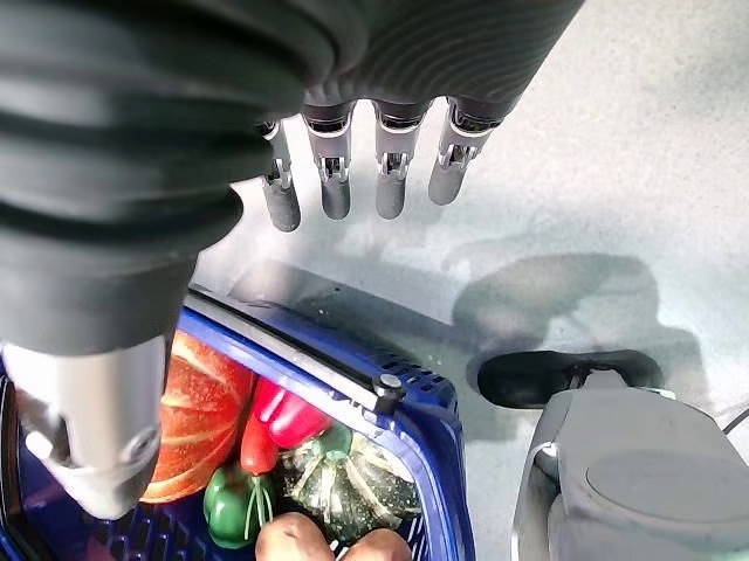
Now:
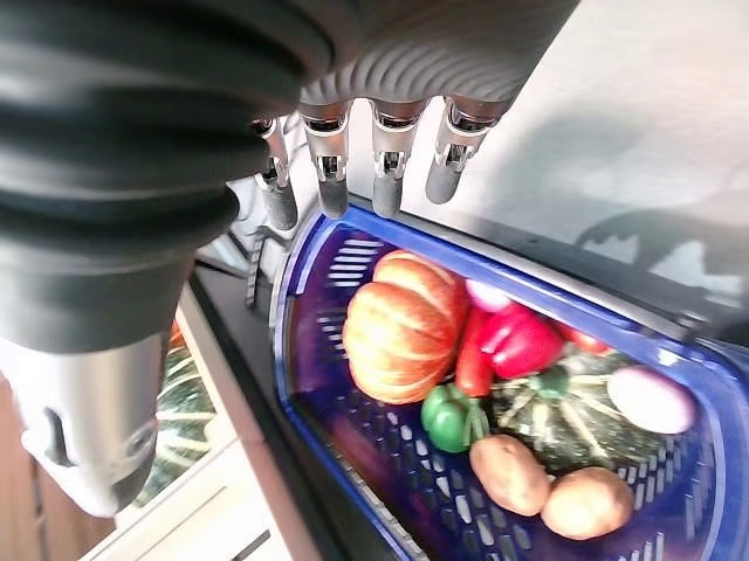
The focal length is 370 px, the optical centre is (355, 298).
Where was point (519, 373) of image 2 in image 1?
[297, 440]
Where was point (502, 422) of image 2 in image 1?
[294, 495]
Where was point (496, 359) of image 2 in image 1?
[273, 428]
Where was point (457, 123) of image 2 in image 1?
on the gripper
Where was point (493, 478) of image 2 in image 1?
out of view
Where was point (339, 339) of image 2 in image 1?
hidden
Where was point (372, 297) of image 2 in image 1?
hidden
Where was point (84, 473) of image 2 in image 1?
on the gripper
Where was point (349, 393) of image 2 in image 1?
hidden
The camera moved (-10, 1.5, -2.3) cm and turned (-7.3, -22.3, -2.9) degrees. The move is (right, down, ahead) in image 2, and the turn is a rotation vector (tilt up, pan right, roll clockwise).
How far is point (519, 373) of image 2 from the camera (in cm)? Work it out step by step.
Same point in image 1: (297, 440)
Lens distortion: small
Corrected for the turn = (297, 440) rotated by (7.3, 22.3, 2.9) degrees = (437, 390)
Parallax in x = 437 − 519 = -82 px
Pixels from centre = 437 − 355 = 82 px
Depth = (focal length × move right − pixels from centre × move ahead) ÷ parallax = (370 × (-10) − 82 × (-2.3)) ÷ (-82) = (-3700 − (-188.6)) ÷ (-82) = -3511.4 ÷ (-82) = 42.8 cm
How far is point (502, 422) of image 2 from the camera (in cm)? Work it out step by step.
Same point in image 1: (294, 495)
Lens distortion: small
Corrected for the turn = (294, 495) rotated by (7.3, 22.3, 2.9) degrees = (431, 439)
Parallax in x = 431 − 502 = -71 px
Pixels from centre = 431 − 355 = 76 px
Depth = (focal length × move right − pixels from centre × move ahead) ÷ parallax = (370 × (-10) − 76 × (-2.3)) ÷ (-71) = (-3700 − (-174.8)) ÷ (-71) = -3525.2 ÷ (-71) = 49.7 cm
